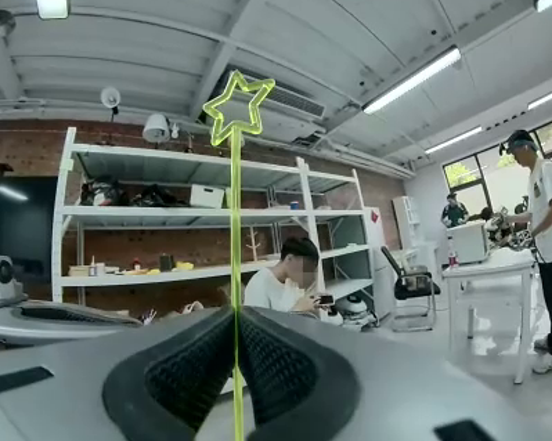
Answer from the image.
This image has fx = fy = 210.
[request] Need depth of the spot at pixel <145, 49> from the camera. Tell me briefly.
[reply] Roughly 133 centimeters.
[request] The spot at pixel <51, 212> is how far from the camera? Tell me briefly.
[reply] 97 centimeters from the camera.
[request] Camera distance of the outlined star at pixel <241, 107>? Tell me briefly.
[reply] Approximately 203 centimeters.
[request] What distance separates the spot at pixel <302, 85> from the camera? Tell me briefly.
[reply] 232 centimeters or so.
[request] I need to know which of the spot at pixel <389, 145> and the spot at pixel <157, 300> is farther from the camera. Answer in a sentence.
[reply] The spot at pixel <389, 145> is further away.
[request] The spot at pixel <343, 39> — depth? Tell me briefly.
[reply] About 169 centimeters from the camera.
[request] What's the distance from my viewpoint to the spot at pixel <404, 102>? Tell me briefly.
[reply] 291 centimeters or so.
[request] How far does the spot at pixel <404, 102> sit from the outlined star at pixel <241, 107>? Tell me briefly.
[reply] Around 270 centimeters, point to point.
